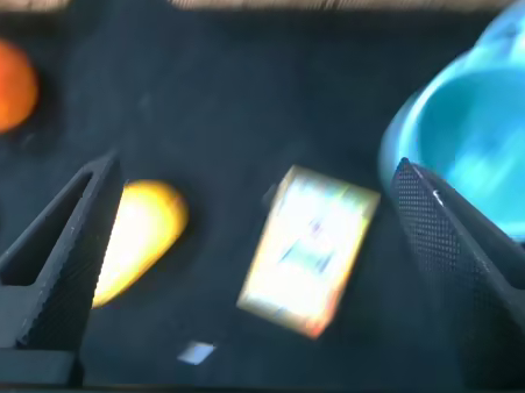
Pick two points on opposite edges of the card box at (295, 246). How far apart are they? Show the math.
Real size ~ 6.5 cm
Opposite edges: (262, 234), (352, 268)
Apparent size = sqrt((352 - 262)**2 + (268 - 234)**2) = 96 px
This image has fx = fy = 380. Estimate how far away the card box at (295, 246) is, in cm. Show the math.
Depth = focal length * real size / apparent size = 380 * 6.5 / 96 = 25.7 cm
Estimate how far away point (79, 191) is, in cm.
10.6
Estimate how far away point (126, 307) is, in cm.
31.9
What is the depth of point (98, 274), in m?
0.103
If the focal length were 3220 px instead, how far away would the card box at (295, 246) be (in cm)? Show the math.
Depth = focal length * real size / apparent size = 3220 * 6.5 / 96 = 218.0 cm
